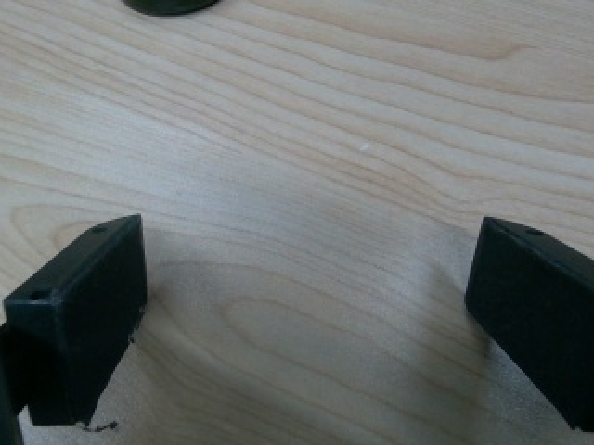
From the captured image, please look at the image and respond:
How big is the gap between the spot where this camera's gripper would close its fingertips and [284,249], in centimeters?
0.8

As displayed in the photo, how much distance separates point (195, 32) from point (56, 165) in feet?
0.226

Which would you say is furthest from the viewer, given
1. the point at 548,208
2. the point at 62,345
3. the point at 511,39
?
the point at 511,39

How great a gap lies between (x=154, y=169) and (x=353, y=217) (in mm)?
64

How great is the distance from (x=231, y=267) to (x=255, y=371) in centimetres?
2.9

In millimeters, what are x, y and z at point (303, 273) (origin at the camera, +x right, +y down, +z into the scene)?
(2, 15, 117)

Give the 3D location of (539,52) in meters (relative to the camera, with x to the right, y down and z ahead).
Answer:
(0.088, -0.062, 0.153)

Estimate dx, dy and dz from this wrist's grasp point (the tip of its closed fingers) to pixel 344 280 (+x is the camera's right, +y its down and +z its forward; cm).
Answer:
(1.3, 1.0, 0.5)

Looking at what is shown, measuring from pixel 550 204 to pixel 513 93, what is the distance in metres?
0.042

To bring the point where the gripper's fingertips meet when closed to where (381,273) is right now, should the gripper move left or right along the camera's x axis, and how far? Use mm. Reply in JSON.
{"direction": "right", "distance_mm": 24}

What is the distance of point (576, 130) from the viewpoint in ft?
0.462

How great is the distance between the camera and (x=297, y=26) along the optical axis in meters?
0.149

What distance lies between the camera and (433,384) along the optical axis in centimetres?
11.1

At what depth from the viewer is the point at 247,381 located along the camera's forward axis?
107mm

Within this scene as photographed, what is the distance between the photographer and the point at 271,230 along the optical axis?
0.121 metres

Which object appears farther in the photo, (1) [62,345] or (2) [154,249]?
(2) [154,249]

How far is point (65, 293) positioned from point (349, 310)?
76 mm

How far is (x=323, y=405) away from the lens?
0.351 ft

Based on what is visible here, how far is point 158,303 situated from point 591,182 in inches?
5.45

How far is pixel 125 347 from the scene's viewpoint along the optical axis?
81 millimetres

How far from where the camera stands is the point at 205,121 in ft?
0.431

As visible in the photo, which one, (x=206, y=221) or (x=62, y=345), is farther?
(x=206, y=221)

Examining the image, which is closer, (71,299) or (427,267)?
(71,299)

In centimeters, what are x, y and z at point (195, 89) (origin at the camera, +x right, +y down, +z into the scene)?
(-3.5, -4.5, 13.5)

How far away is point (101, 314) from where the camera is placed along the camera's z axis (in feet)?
0.236

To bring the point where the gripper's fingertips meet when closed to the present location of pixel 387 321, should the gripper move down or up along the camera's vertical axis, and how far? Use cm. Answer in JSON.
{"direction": "down", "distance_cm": 2.1}

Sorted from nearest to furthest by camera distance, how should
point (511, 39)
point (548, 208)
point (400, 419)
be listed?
point (400, 419) < point (548, 208) < point (511, 39)
